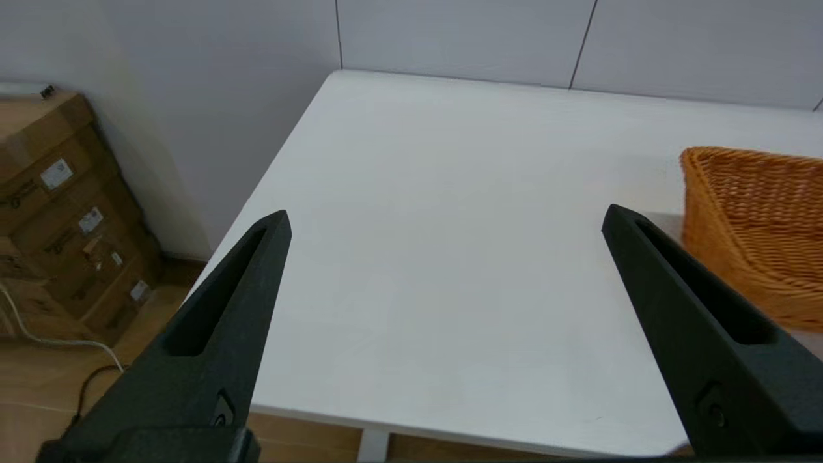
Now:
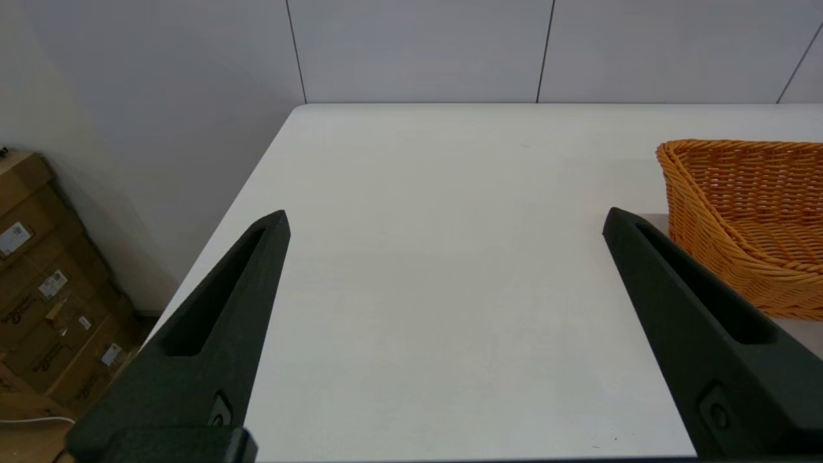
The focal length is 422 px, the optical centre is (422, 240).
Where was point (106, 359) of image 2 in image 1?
[134, 294]
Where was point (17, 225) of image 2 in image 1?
[61, 162]
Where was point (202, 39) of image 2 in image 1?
out of view
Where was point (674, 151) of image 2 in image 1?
[697, 157]
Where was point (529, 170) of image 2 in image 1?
[554, 158]
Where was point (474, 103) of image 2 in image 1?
[508, 84]
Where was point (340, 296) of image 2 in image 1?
[367, 264]
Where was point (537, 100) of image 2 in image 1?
[570, 85]
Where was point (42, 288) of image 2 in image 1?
[81, 223]
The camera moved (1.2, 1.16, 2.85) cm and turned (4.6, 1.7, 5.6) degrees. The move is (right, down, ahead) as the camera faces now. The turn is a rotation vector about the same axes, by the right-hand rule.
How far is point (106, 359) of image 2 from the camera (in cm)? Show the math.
Match in image 1: (134, 294)
Lens distortion: small
Without the rotation = (134, 294) rotated by (-4.6, -1.7, -5.6) degrees = (119, 360)
Parallax in x = 119 - 106 = 13 px
Pixels from centre = 119 - 422 = -303 px
Depth = (focal length * move right - pixels from centre * move ahead) / parallax = (422 * 1.2 - (-303) * 2.85) / 13 = (506.4 - (-863.55)) / 13 = 1369.95 / 13 = 105.4 cm
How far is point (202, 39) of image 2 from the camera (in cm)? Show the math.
Match in image 1: out of view, so can't triangulate
Depth by eye ≈ 64.1 cm
